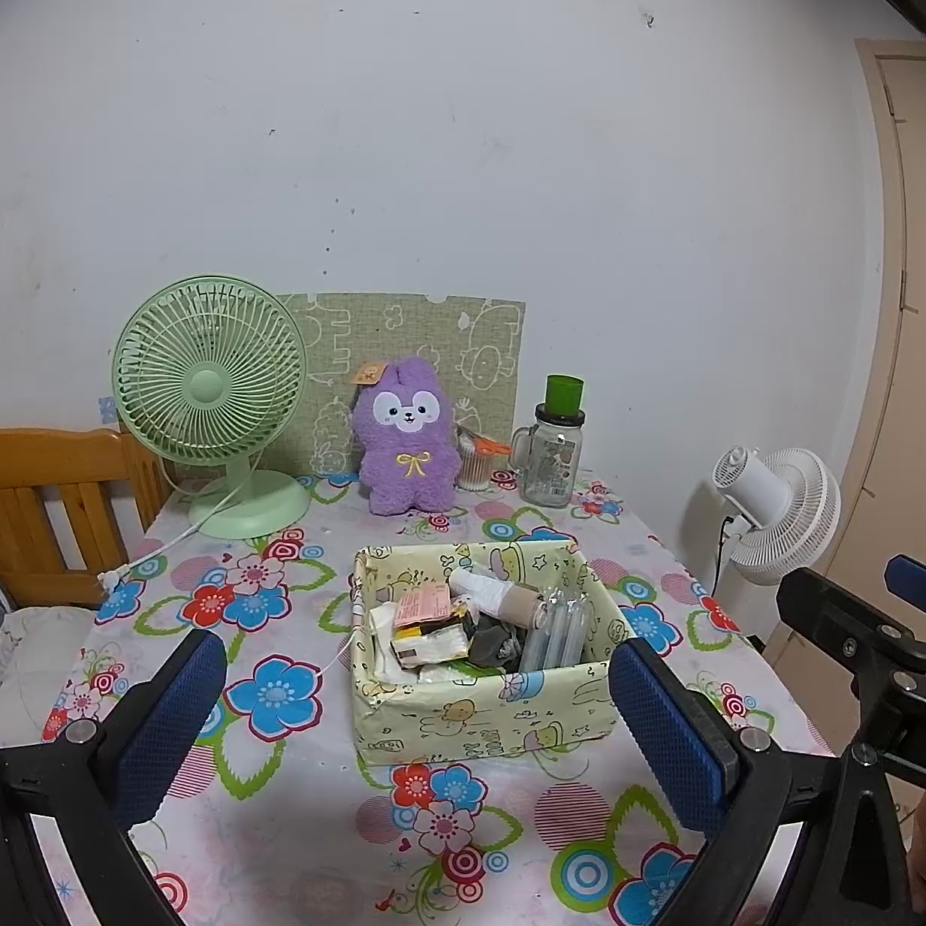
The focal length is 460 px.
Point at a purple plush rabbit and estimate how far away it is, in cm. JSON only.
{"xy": [407, 441], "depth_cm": 60.7}
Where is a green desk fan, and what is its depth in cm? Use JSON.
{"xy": [214, 396], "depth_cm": 43.1}
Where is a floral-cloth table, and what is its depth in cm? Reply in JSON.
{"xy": [289, 825], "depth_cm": 25.0}
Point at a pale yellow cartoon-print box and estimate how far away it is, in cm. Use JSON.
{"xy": [476, 716], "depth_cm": 26.6}
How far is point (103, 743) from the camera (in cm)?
6.1
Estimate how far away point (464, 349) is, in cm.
67.7
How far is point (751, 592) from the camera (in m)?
1.096
